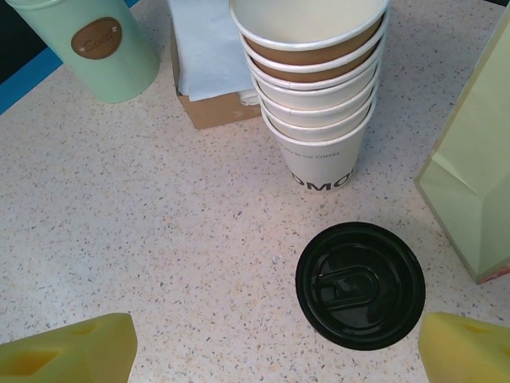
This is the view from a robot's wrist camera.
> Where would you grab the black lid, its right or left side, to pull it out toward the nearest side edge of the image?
right
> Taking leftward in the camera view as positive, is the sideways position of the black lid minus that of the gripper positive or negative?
negative
